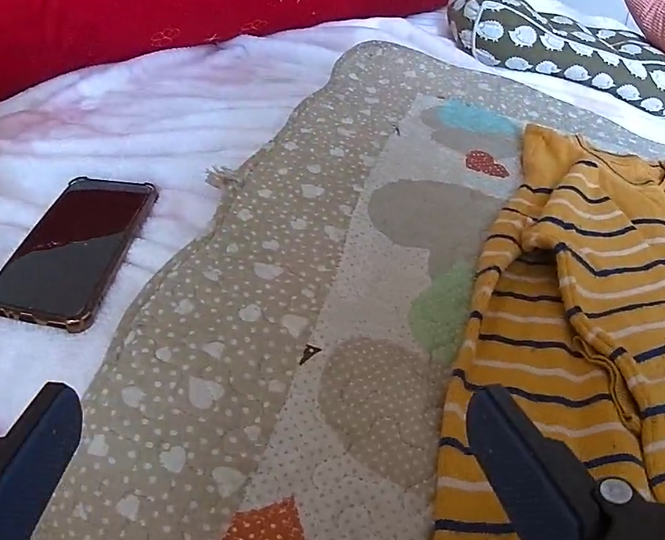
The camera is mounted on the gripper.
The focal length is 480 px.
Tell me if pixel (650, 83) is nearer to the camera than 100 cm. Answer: Yes
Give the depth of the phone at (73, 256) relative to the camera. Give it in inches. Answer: 11.2 in
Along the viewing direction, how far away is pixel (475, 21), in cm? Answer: 60.8 cm
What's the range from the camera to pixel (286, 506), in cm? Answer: 19.6 cm
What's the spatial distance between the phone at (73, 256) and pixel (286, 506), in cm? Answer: 20.8 cm
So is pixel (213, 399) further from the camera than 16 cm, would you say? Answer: Yes
